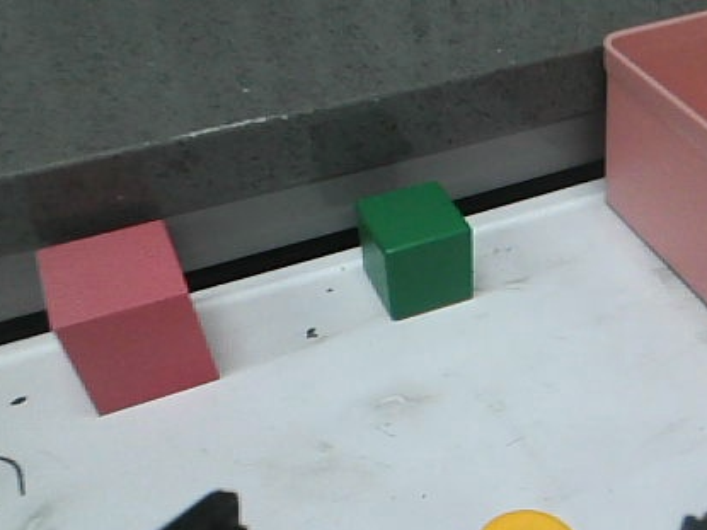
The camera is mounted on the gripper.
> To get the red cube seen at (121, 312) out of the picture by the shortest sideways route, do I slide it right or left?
Left
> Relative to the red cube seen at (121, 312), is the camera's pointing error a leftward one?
No
